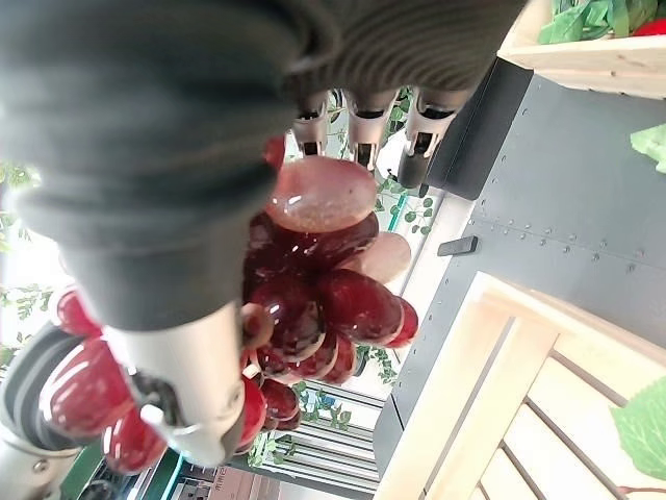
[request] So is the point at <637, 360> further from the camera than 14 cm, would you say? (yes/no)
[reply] Yes
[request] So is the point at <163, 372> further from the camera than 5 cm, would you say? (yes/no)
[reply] Yes
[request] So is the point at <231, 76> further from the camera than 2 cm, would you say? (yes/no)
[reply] Yes
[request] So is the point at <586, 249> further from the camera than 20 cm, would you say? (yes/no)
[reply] Yes
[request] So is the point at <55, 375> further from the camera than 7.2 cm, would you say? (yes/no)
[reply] Yes
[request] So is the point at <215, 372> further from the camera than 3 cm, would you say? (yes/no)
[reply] Yes
